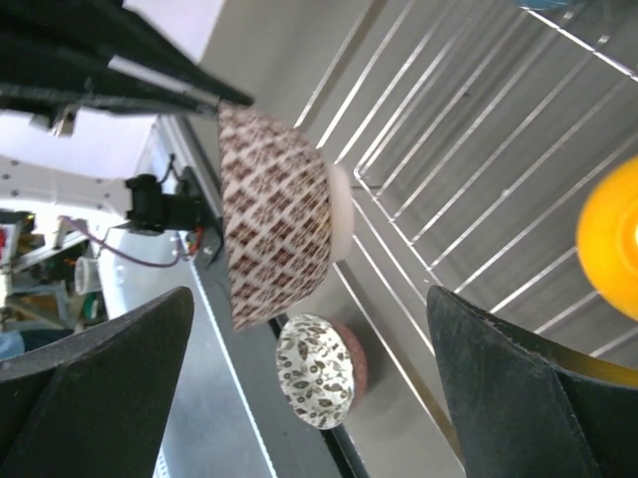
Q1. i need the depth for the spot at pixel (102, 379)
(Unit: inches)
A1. 3.4 in

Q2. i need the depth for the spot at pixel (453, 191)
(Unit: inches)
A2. 13.9 in

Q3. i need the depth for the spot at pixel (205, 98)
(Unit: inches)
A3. 6.9 in

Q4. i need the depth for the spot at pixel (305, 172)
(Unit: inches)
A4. 6.5 in

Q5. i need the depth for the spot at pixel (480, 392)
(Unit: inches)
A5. 4.0 in

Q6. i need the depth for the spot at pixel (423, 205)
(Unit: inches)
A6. 14.8 in

